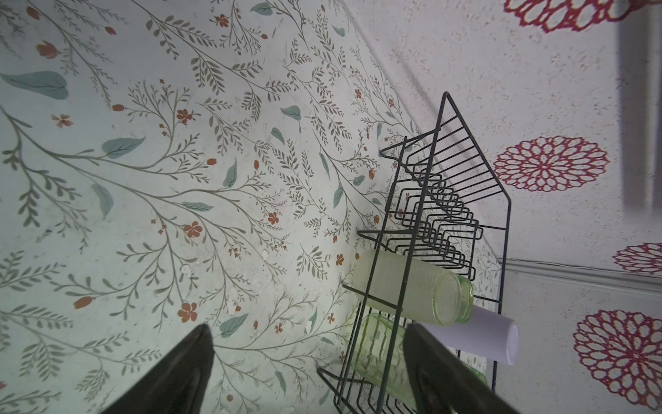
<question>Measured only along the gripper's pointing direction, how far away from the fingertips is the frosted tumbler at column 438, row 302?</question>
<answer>about 11.6 cm</answer>
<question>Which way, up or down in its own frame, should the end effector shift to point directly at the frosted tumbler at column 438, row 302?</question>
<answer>down</answer>
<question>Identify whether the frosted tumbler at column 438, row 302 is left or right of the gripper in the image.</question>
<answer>right</answer>
